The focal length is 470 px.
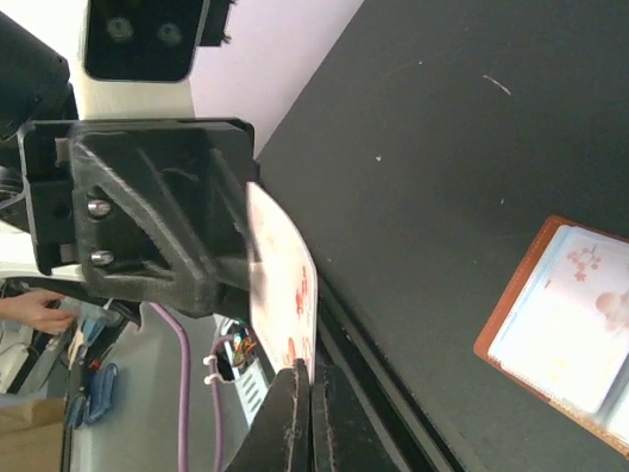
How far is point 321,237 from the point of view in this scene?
49.4cm

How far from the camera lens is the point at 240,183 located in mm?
171

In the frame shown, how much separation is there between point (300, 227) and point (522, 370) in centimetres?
30.3

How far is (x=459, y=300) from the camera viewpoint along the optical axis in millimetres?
340

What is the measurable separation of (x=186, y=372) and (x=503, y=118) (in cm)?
45.5

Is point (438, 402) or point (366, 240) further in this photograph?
point (366, 240)

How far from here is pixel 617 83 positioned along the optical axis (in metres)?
0.314

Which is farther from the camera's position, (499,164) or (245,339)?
(245,339)

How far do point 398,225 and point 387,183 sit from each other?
0.177 feet

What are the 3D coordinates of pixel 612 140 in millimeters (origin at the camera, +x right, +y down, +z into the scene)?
(191, -61, 301)

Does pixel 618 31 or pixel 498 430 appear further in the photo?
pixel 618 31

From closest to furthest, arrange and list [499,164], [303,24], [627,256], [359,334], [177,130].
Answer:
[177,130] < [627,256] < [499,164] < [359,334] < [303,24]

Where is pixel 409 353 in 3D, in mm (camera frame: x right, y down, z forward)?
(71, 89, 354)

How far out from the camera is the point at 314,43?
0.711 metres

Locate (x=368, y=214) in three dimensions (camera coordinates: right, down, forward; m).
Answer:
(0.052, -0.021, 0.454)

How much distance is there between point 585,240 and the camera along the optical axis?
0.279m

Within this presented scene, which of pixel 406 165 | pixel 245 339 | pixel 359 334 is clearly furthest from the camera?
pixel 245 339

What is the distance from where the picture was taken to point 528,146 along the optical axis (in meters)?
0.347

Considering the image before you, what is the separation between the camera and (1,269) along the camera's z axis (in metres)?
0.424

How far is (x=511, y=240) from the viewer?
327mm

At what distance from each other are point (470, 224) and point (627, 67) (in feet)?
0.475

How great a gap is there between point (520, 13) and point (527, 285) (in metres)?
0.256

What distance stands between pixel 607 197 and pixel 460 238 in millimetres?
101
